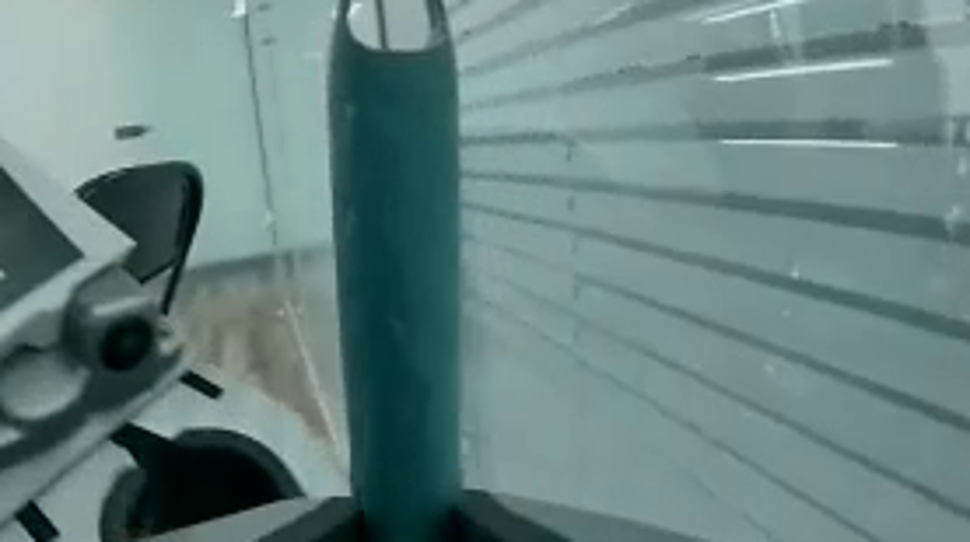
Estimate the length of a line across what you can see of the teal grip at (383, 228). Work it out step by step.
True size ≈ 2.2 cm
Endpoints: (334, 229), (457, 228)
Size in pixels = √((457 − 334)² + (229 − 228)²) = 123 px
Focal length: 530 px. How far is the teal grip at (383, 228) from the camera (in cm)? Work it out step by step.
Depth = focal length × true size ÷ size in pixels = 530 × 2.2 ÷ 123 = 9.5 cm
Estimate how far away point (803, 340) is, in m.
0.139
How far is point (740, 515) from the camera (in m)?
0.166
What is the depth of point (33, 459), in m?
0.119
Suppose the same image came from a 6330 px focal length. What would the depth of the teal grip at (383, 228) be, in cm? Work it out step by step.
Depth = focal length × true size ÷ size in pixels = 6330 × 2.2 ÷ 123 = 113.2 cm
